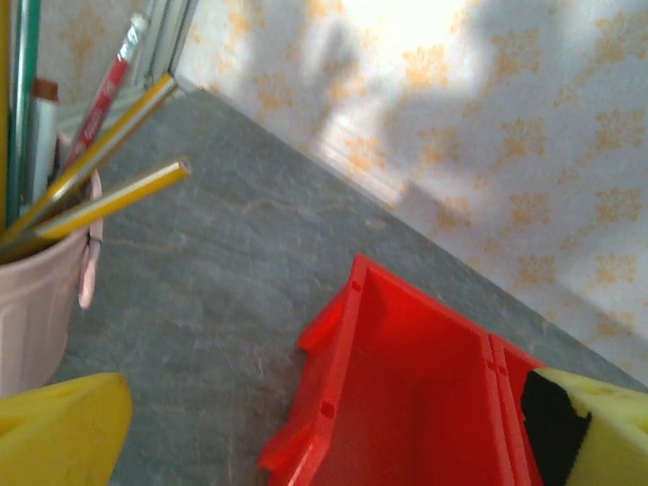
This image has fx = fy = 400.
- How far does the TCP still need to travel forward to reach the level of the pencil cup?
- 5.3 centimetres
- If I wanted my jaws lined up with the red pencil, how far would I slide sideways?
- left 8.8 centimetres
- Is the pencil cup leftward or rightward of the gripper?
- left
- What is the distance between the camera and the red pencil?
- 15.9 centimetres
